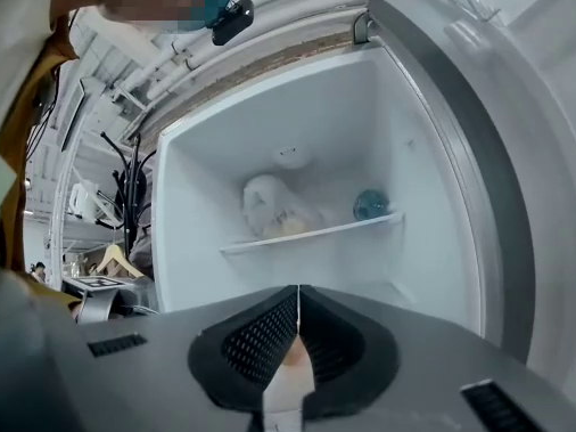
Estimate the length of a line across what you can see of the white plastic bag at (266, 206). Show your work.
True size ≈ 21.0 cm
Edge pixels: (245, 188), (298, 233)
Size in pixels = √((298 − 245)² + (233 − 188)²) = 70 px
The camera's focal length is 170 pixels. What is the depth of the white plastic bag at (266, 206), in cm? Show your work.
Depth = focal length × true size ÷ size in pixels = 170 × 21.0 ÷ 70 = 51.0 cm
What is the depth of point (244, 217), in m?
0.515
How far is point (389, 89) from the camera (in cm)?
20.5
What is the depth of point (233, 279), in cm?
40.7
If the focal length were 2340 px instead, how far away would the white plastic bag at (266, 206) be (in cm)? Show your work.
Depth = focal length × true size ÷ size in pixels = 2340 × 21.0 ÷ 70 = 702.0 cm
